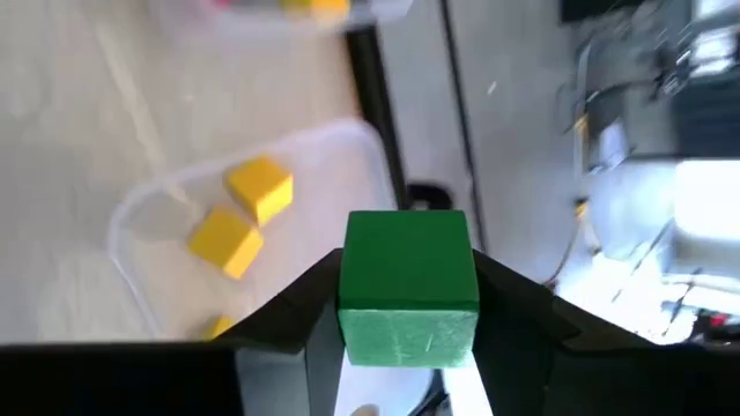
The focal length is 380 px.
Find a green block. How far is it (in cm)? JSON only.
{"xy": [407, 281], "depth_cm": 8.5}
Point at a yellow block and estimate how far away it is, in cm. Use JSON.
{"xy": [224, 240], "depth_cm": 24.3}
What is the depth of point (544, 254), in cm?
234.8
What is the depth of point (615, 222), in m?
3.092
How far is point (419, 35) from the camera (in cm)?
151.2
